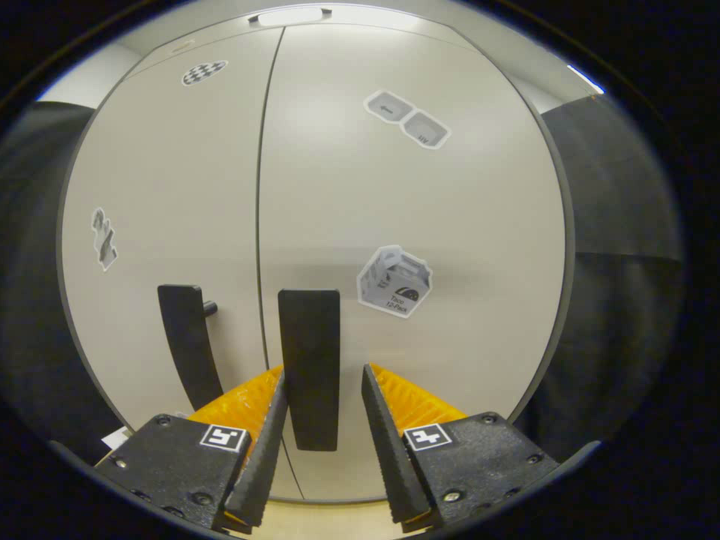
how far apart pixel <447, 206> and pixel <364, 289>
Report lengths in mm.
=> 83 millimeters
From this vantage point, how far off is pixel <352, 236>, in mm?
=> 143 millimeters
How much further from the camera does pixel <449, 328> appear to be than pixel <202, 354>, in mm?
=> 56 millimeters
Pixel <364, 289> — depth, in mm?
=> 147 millimeters
